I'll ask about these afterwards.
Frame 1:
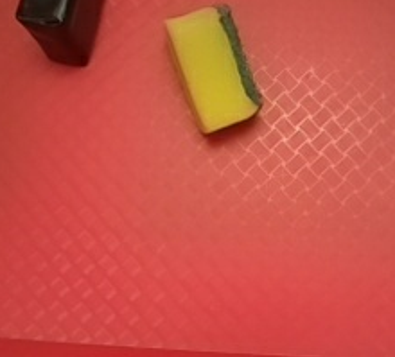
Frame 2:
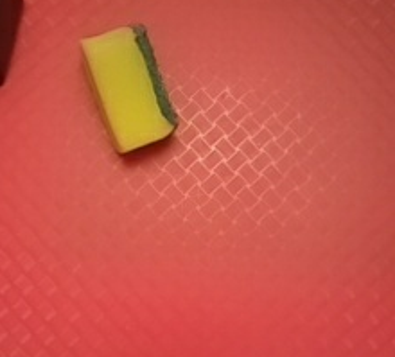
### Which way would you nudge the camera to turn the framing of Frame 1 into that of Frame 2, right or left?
right

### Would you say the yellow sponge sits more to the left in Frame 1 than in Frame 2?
no

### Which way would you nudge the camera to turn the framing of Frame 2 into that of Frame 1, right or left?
left

